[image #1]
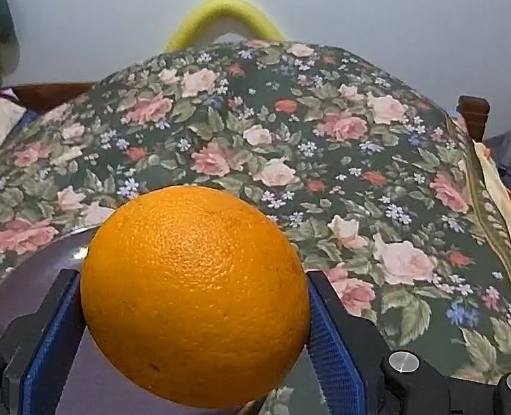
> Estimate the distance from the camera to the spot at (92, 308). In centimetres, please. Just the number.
9.4
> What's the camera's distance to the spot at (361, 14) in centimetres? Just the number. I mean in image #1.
127.9
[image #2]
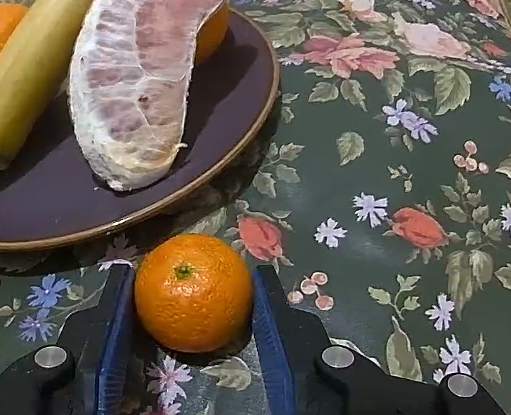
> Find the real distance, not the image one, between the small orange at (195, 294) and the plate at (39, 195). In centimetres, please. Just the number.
9.6
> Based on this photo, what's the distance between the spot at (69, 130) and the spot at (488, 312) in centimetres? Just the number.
19.9
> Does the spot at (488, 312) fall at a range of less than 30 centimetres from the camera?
Yes.
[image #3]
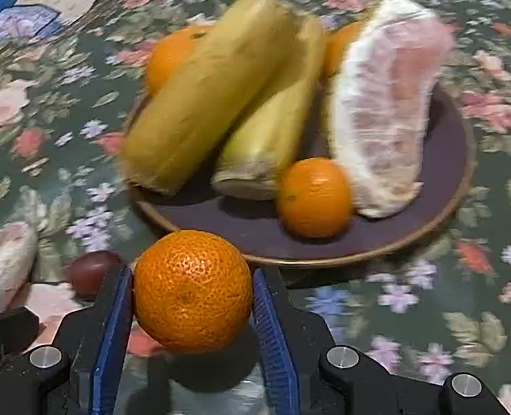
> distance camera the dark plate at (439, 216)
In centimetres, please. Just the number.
17.4
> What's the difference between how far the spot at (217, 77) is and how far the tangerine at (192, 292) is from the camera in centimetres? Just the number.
6.3
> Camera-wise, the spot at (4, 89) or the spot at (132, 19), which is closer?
spot at (4, 89)
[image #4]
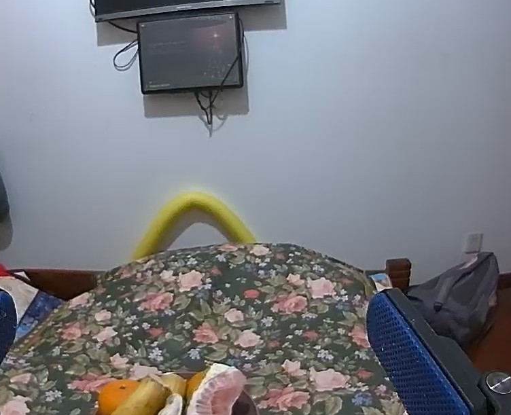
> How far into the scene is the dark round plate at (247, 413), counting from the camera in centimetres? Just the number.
45.8
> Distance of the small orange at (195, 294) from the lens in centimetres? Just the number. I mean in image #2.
10.4
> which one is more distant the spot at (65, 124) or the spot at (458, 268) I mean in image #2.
spot at (65, 124)
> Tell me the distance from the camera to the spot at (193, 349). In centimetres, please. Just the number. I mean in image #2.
11.1
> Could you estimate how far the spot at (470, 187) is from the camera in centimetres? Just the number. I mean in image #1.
43.6
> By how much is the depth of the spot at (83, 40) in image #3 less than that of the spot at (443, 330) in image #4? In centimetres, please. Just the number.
112.6
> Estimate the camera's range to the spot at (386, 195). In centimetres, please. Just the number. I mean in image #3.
18.5
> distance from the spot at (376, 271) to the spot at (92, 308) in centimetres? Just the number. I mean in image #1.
26.0
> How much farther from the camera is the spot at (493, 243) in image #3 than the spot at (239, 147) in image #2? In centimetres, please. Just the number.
3.8
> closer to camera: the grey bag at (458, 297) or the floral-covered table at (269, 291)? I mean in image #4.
floral-covered table
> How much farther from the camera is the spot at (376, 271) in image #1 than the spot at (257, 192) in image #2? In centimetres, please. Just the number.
15.5
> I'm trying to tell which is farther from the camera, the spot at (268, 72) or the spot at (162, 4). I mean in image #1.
spot at (162, 4)
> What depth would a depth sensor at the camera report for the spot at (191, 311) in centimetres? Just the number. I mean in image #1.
8.6
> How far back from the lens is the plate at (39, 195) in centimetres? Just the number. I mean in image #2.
15.9
